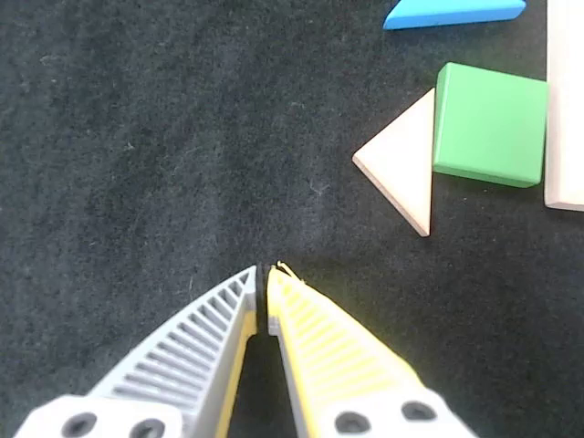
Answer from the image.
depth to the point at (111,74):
14.2 centimeters
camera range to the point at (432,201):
14.0 centimeters
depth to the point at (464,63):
14.5 centimeters
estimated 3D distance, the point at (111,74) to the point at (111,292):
7.3 centimeters
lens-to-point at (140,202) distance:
13.8 centimeters
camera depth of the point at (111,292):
13.6 centimeters
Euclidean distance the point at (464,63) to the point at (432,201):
5.0 centimeters
